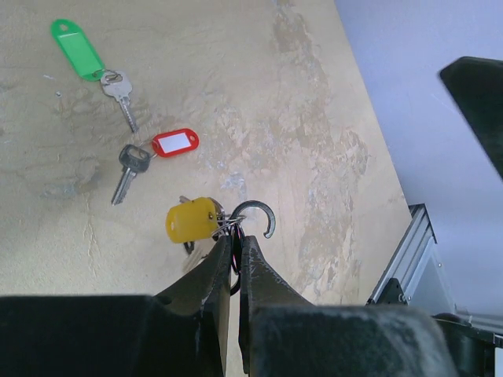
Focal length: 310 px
### If the arm drove the camera straight at either of the yellow-tagged key near (191, 220) or the red clip at the same speed, which would leave more time to stop before impact?
The red clip.

### Judging sizes from this photo as if everything were the same distance away, would you underestimate or overestimate the size of the silver key near (135, 159) relative to the yellow-tagged key near (191, 220)?
Underestimate.

### A scan reads the image's pixels row by row starting from the top. Which does it reach first, the red clip or the yellow-tagged key near (191, 220)?
The red clip.

